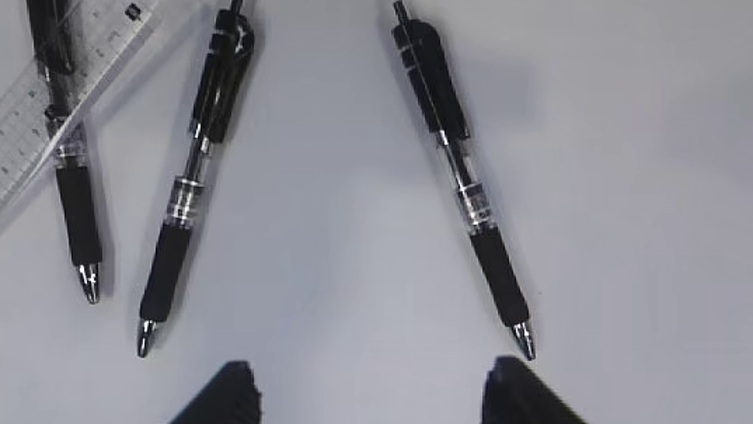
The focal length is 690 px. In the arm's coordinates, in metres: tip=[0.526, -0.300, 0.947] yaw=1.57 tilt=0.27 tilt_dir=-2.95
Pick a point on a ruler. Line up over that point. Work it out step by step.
Ruler: pixel (111, 21)
Going straight down, the gripper lands at: (377, 233)
Gap right in the image ≈ -0.099 m
Gap up in the image ≈ 0.080 m
Image right, in the arm's axes = (cos(yaw), sin(yaw)) = (cos(1.57), sin(1.57)) = (0.001, 1.000)
Image up, in the arm's axes = (-sin(yaw), cos(yaw)) = (-1.000, 0.001)
Move = gap right × image right + gap up × image up = -0.099 × (0.001, 1.000) + 0.080 × (-1.000, 0.001) = (-0.080, -0.099) m
Goal = tip + move = (0.526, -0.300) + (-0.080, -0.099) = (0.446, -0.399) m
Distance to move = √((-0.080)² + (-0.099)²) = 0.127 m
Lined up already (within 0.02 m)? 0.127 ≥ 0.02, so no
